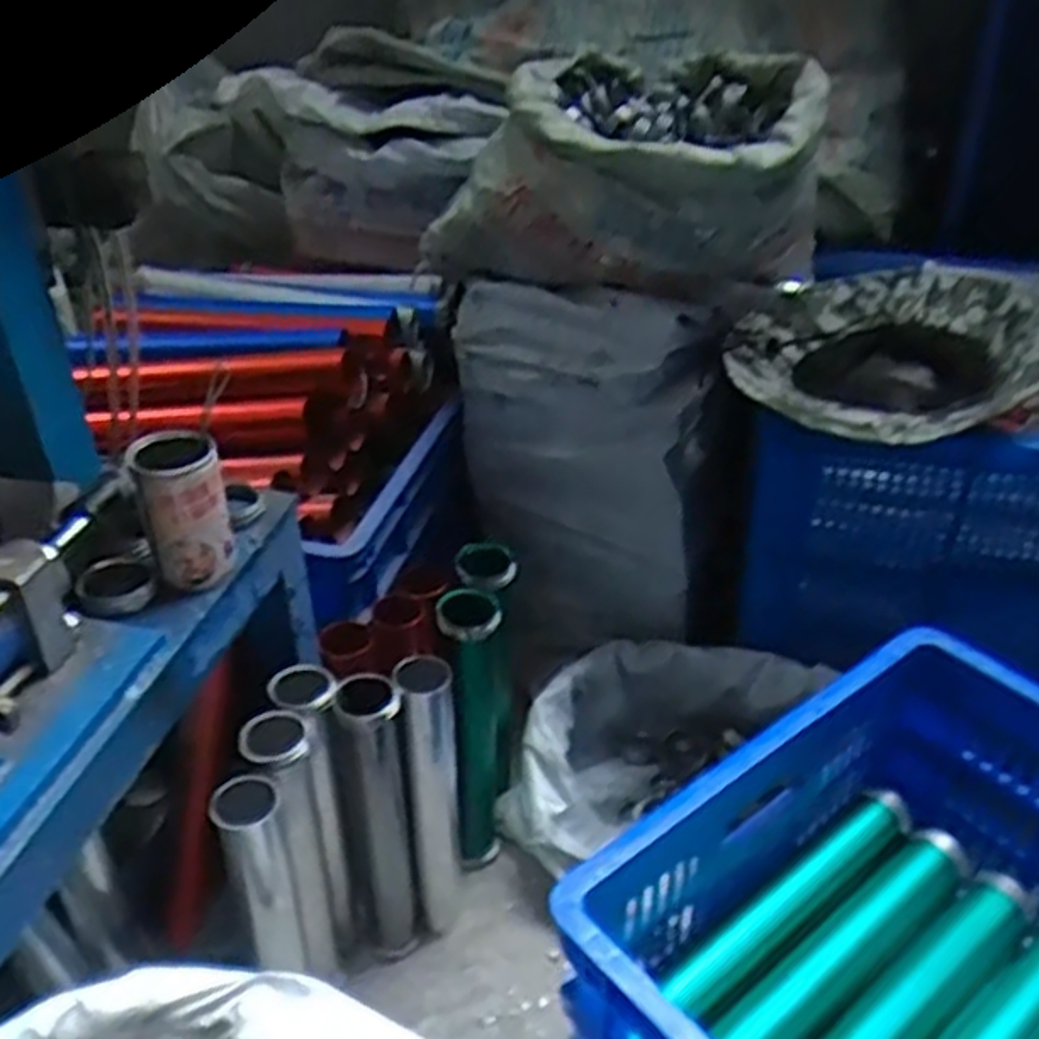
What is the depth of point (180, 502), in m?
0.76
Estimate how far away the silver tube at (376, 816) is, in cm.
99.3
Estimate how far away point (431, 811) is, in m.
0.98
